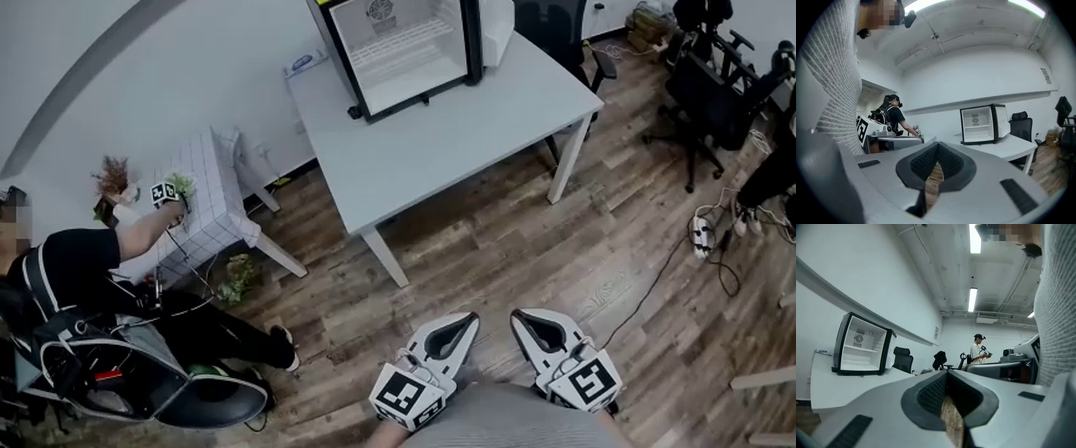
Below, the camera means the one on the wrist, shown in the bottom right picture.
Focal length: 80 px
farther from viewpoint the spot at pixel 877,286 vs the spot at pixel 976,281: The spot at pixel 976,281
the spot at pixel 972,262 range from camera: 1.57 meters
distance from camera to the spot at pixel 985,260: 1.39 meters
